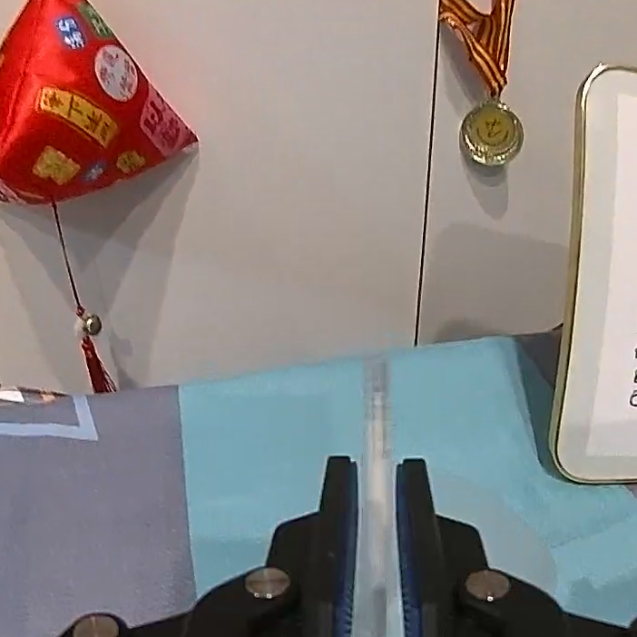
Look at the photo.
Would the medal at <491, 129> go between two walls 0.1 m apart? Yes or no? Yes
Compute the depth of the medal at <491, 129> in camera coordinates. (in m) 0.521
